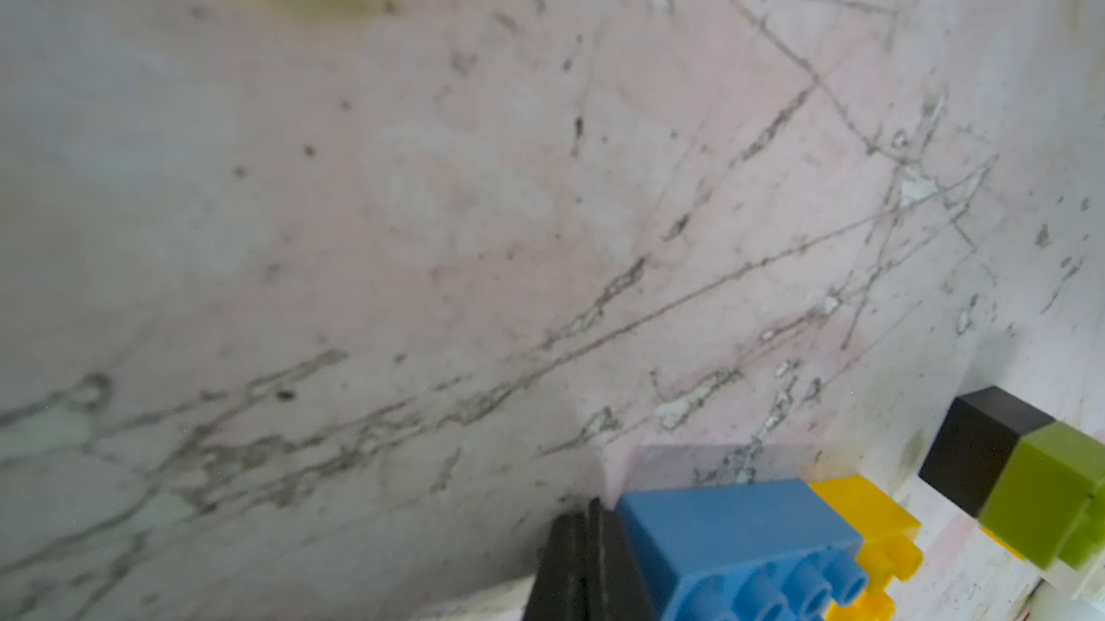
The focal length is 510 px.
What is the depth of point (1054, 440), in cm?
15.6
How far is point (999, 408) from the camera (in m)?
0.167
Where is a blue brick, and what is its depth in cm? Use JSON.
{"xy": [745, 553], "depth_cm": 9.4}
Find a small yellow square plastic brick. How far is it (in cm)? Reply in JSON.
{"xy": [886, 524], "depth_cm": 13.2}
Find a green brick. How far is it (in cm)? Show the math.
Location: (1061, 490)
Edge pixels: (1026, 559), (1094, 439)
Apparent span = √((1094 - 1026)² + (559 - 439)²) = 138 px
Physical span ≈ 4.1 cm
Distance from the camera = focal length × physical span / apparent span = 510 × 4.1 / 138 = 15.2 cm
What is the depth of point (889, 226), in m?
0.111
